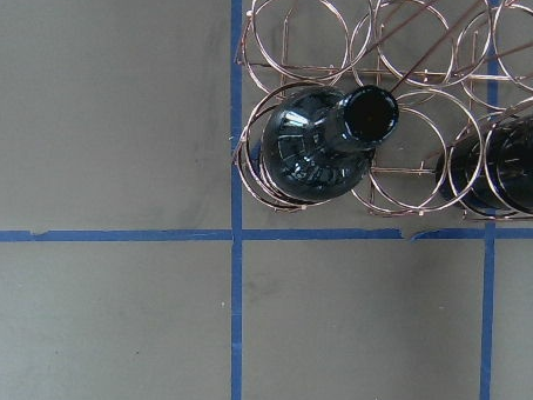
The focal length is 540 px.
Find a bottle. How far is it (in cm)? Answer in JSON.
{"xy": [323, 135], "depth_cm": 29.2}
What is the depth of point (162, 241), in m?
0.50
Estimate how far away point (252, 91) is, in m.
0.49
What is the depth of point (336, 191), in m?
0.34
